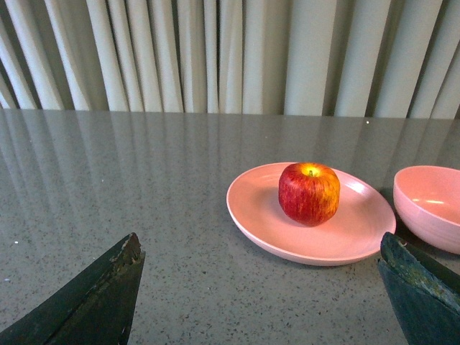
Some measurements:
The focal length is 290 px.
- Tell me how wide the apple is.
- About 6.7 centimeters
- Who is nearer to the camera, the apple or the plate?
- The apple
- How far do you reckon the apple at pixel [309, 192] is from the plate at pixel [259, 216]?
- About 7.4 centimeters
